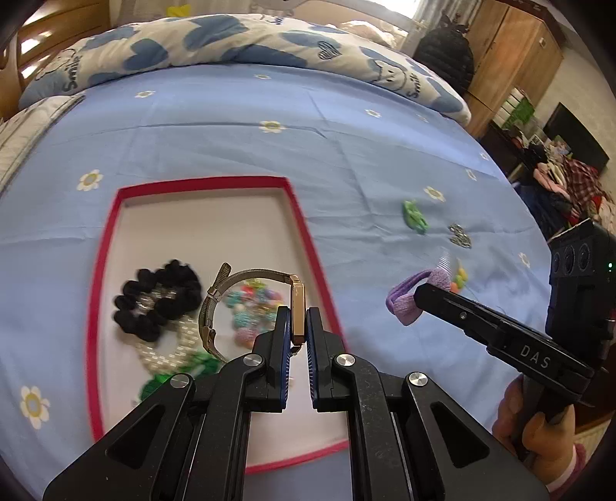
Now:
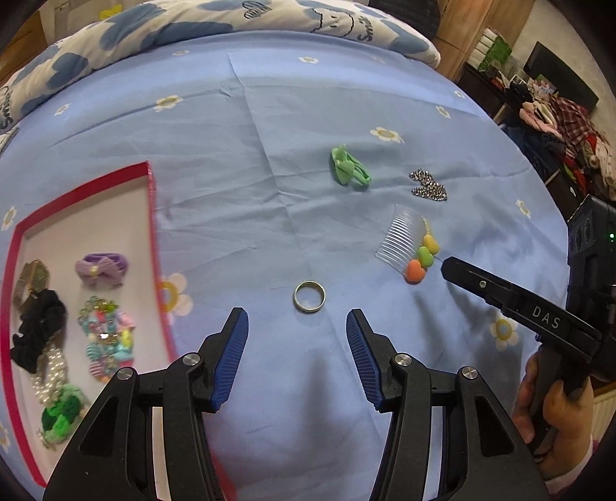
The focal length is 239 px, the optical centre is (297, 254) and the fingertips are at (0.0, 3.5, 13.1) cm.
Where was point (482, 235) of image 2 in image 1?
[492, 275]
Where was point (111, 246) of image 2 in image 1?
[249, 236]
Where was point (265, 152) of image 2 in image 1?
[364, 194]
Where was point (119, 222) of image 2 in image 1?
[255, 219]
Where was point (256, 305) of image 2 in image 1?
[367, 298]
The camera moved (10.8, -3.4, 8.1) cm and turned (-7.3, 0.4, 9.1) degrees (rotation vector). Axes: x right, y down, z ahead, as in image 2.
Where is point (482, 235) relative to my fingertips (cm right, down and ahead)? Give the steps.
Match in image 1: (492, 275)
Lens distortion: too large to triangulate
Estimated depth: about 23.9 cm
Right of the camera: about 23.9 cm
Down from the camera: about -2.5 cm
From the fingertips = (right, down, depth) - fingertips = (23.9, -2.5, 23.9) - (0.0, 3.5, 13.1) = (23.9, -6.0, 10.8) cm
Between the fingers? no
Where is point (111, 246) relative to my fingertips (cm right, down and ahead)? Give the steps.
Match in image 1: (249, 236)
Lens distortion: too large to triangulate
Estimated depth: about 16.4 cm
Right of the camera: about -16.5 cm
Down from the camera: about -0.7 cm
From the fingertips = (right, down, depth) - fingertips = (-16.5, -0.7, 16.4) - (0.0, 3.5, 13.1) = (-16.5, -4.2, 3.3) cm
Between the fingers? no
